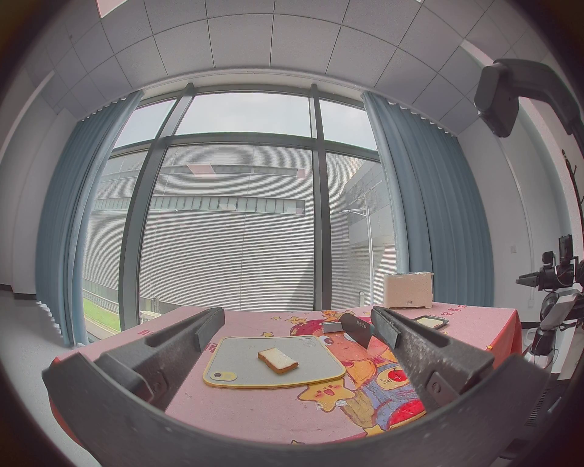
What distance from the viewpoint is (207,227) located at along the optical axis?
1.05m

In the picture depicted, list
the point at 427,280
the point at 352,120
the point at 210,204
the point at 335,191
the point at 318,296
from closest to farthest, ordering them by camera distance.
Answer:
the point at 427,280
the point at 318,296
the point at 210,204
the point at 335,191
the point at 352,120

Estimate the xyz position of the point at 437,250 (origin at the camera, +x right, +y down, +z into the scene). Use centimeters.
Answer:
(119.8, 14.2, 101.6)

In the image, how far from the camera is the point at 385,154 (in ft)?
3.81

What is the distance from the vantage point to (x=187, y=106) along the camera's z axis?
127.3 cm

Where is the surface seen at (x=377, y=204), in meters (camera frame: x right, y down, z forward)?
(0.717, -0.243, 1.219)

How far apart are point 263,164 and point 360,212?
2.813 feet

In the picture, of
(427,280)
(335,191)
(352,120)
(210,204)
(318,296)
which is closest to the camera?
(427,280)

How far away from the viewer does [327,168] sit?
1.23 m

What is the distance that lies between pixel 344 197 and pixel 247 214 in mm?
748

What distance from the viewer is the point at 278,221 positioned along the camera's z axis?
111.5cm

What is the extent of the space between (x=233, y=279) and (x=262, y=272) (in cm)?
20.6

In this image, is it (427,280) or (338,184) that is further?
(338,184)

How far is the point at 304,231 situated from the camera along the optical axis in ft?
3.69

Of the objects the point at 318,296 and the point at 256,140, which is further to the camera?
the point at 256,140

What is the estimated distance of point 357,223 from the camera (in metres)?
1.16

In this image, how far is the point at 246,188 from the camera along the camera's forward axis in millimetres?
1137

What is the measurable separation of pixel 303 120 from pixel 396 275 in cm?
151.7

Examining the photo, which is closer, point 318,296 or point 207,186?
point 318,296

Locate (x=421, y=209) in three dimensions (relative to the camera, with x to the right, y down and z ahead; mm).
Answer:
(971, -179, 979)

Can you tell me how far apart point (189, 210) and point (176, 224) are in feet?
0.48

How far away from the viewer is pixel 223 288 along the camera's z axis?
3.231 feet

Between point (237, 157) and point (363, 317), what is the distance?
1.35 m
